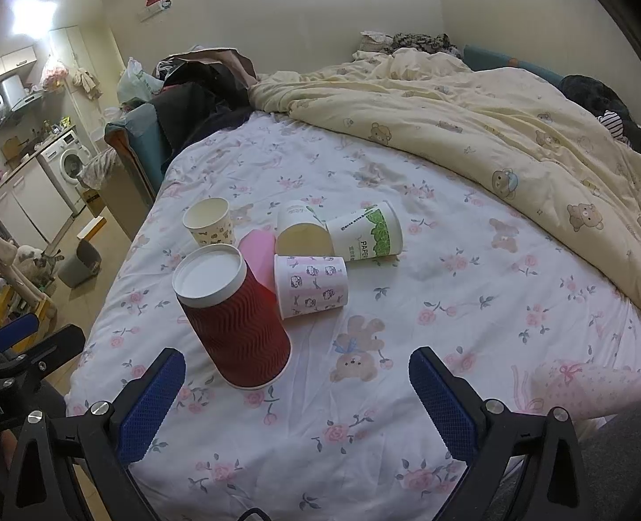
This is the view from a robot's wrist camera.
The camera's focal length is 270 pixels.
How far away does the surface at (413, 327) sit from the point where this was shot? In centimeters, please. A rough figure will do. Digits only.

27

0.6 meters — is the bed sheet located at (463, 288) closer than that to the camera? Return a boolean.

true

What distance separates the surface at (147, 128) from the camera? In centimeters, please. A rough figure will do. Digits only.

54

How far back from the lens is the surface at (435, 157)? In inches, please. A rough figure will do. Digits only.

18

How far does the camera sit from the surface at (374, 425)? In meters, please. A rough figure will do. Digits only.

0.19

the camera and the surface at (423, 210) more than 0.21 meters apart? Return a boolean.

true

